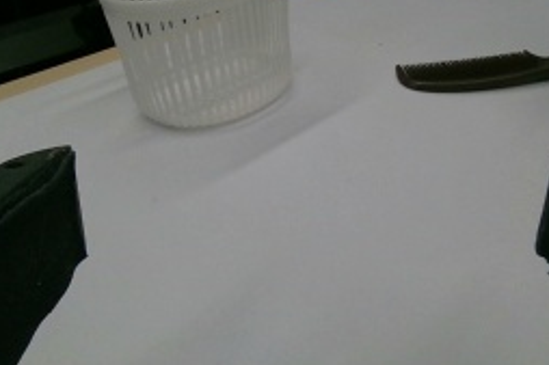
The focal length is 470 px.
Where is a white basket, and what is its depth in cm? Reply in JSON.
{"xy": [195, 11], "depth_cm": 28.6}
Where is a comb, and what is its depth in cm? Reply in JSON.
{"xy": [513, 70], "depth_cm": 35.2}
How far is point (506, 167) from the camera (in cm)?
27.2
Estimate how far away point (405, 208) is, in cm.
25.0
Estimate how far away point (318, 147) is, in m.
0.30
